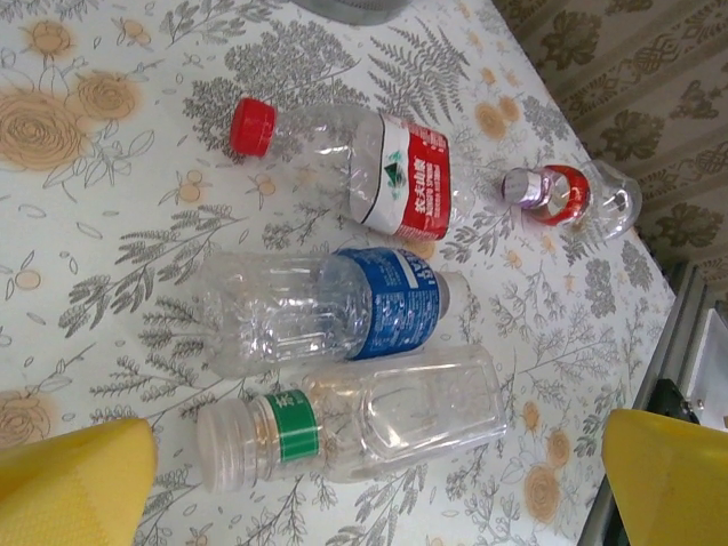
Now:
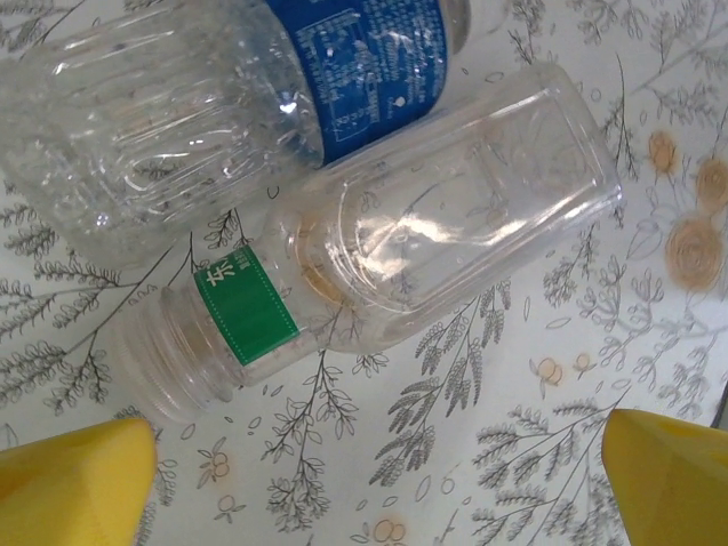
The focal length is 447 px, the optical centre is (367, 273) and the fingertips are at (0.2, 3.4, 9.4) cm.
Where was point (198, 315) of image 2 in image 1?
[267, 422]
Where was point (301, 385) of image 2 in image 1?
[276, 500]
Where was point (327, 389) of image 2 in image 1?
[292, 509]
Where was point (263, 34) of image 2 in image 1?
[362, 290]
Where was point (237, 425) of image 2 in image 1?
[223, 516]
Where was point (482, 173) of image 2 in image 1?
[427, 392]
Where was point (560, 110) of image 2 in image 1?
[482, 373]
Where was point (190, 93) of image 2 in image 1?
[320, 304]
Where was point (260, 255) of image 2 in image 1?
[308, 398]
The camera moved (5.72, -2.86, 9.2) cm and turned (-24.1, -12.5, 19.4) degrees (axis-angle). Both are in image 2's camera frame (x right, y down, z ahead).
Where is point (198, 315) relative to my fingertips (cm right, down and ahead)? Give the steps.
Same point in image 1: (267, 422)
Lens distortion: small
With the camera's turn undone = (267, 422) rotated by (24.1, 12.5, -19.4) degrees = (389, 237)
Parallax in x = 389 − 198 = 191 px
Pixels from centre = 389 − 367 = 22 px
Depth = (focal length × move right − pixels from centre × move ahead) ÷ parallax = (447 × 5.72 − 22 × 9.2) ÷ 191 = (2556.84 − 202.4) ÷ 191 = 2354.44 ÷ 191 = 12.3 cm
Right of the camera = (x − centre x) × depth ÷ focal length = (198 − 367) × 12.3 ÷ 447 = -4.7 cm
Down from the camera = (y − centre y) × depth ÷ focal length = (315 − 273) × 12.3 ÷ 447 = 1.2 cm
From the fingertips = (right, down, depth) − fingertips = (-4.7, 1.2, 12.3) − (0.2, 3.4, 9.4) = (-4.9, -2.2, 2.9) cm
Between the fingers? no
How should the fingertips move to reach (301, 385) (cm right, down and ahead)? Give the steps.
Same point in image 1: (276, 500)
Lens distortion: small
With the camera's turn undone = (276, 500) rotated by (24.1, 12.5, -19.4) degrees = (420, 296)
Parallax in x = 420 − 301 = 119 px
Pixels from centre = 420 − 367 = 53 px
Depth = (focal length × move right − pixels from centre × move ahead) ÷ parallax = (447 × 5.72 − 53 × 9.2) ÷ 119 = (2556.84 − 487.6) ÷ 119 = 2069.24 ÷ 119 = 17.4 cm
Right of the camera = (x − centre x) × depth ÷ focal length = (301 − 367) × 17.4 ÷ 447 = -2.6 cm
Down from the camera = (y − centre y) × depth ÷ focal length = (385 − 273) × 17.4 ÷ 447 = 4.4 cm
From the fingertips = (right, down, depth) − fingertips = (-2.6, 4.4, 17.4) − (0.2, 3.4, 9.4) = (-2.8, 1.0, 8.0) cm
Between the fingers? no
